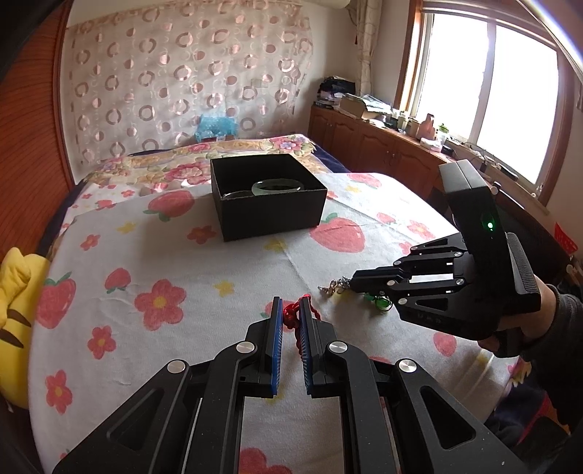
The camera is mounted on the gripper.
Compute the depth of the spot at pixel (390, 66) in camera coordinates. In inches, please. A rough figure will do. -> 56
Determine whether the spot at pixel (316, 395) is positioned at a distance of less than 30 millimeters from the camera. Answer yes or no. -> no
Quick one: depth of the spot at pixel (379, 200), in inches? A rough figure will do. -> 15
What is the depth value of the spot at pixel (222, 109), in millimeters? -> 1701
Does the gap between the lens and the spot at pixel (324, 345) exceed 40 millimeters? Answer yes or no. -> yes
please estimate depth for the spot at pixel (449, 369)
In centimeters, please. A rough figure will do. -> 16
